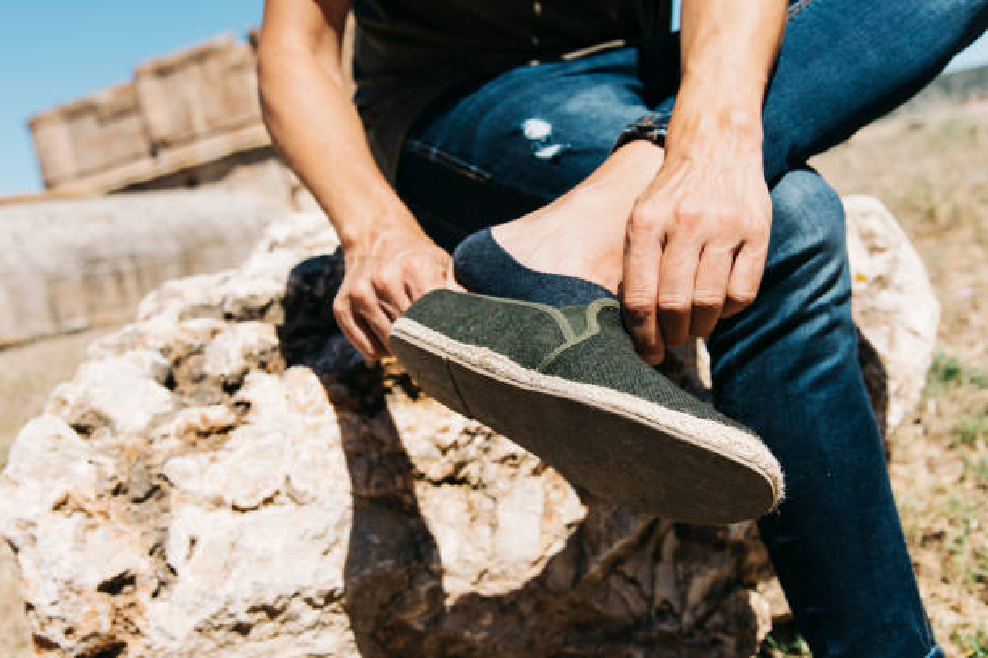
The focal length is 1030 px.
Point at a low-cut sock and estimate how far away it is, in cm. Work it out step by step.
Position in the image: (515, 276)
Edge pixels: (452, 255), (615, 297)
Span in the image = sqrt((615 - 452)^2 + (297 - 255)^2) = 168 px
Actual span: about 12.0 cm
Depth = focal length * actual span / span in the image = 1030 * 12.0 / 168 = 73.6 cm
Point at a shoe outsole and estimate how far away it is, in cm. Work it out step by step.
Position in the image: (599, 434)
Edge pixels: (389, 341), (777, 502)
Span in the image = sqrt((777 - 389)^2 + (502 - 341)^2) = 420 px
Actual span: about 25.9 cm
Depth = focal length * actual span / span in the image = 1030 * 25.9 / 420 = 63.5 cm
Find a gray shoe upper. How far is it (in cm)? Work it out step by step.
Position in the image: (557, 342)
Edge pixels: (422, 297), (751, 433)
Span in the image = sqrt((751 - 422)^2 + (433 - 297)^2) = 356 px
Actual span: about 22.4 cm
Depth = focal length * actual span / span in the image = 1030 * 22.4 / 356 = 64.8 cm
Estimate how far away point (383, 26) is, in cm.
98.4
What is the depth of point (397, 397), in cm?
100.8
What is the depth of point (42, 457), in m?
0.92
